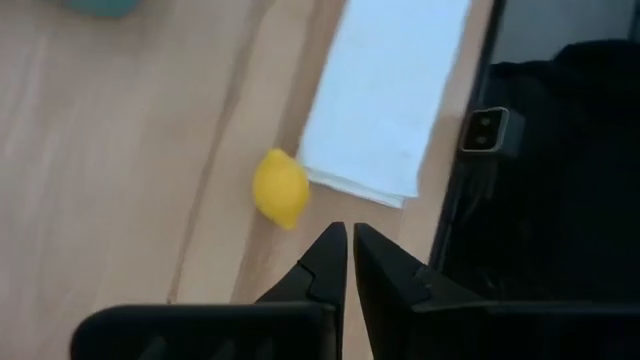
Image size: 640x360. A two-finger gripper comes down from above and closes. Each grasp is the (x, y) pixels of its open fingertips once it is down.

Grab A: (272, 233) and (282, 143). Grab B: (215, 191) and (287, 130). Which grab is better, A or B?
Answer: A

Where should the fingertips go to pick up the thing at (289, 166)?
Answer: [[239, 170], [310, 202]]

